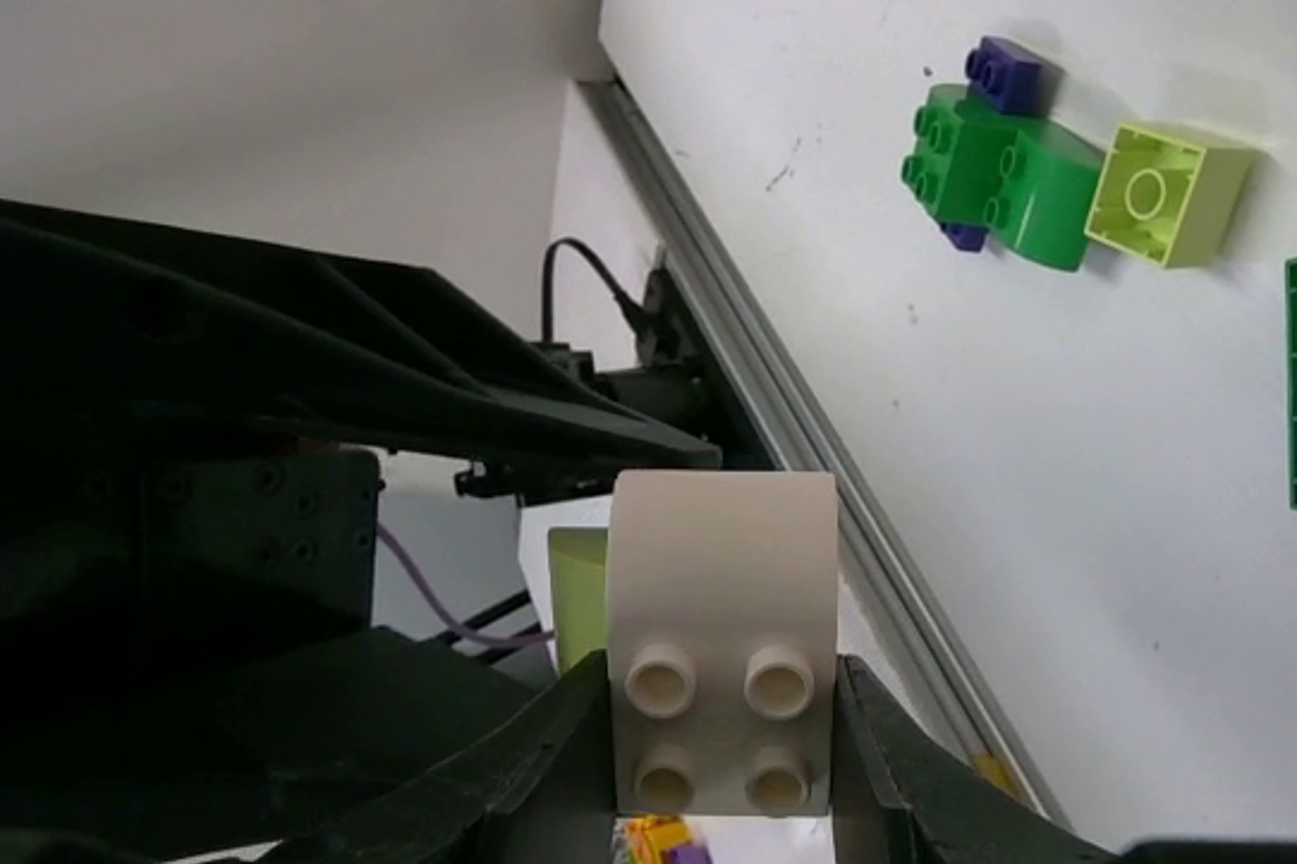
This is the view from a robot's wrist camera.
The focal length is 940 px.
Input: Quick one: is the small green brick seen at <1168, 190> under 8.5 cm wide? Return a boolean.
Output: True
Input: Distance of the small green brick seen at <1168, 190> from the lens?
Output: 9.8 in
